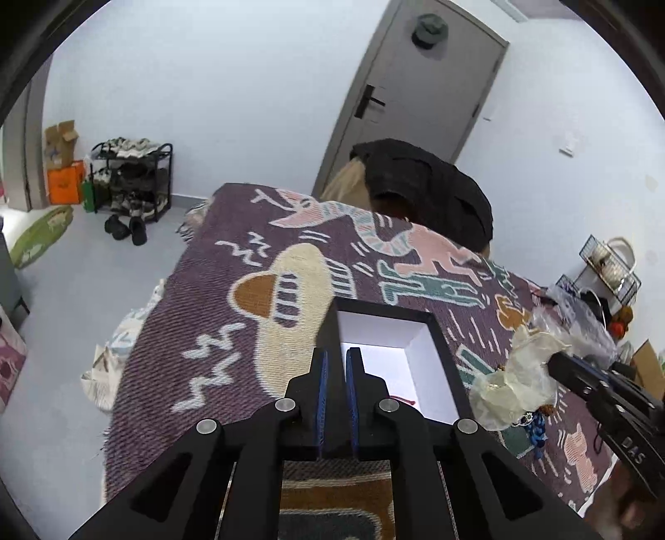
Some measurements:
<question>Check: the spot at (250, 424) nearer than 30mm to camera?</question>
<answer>No.</answer>
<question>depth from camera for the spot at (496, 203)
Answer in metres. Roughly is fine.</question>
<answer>1.17m.</answer>
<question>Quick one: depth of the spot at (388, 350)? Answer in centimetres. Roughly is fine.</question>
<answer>26cm.</answer>
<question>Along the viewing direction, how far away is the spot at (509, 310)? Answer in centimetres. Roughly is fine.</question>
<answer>44cm.</answer>
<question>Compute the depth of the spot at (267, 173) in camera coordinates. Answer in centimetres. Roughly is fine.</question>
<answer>152cm.</answer>
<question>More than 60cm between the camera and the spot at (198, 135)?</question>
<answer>Yes.</answer>
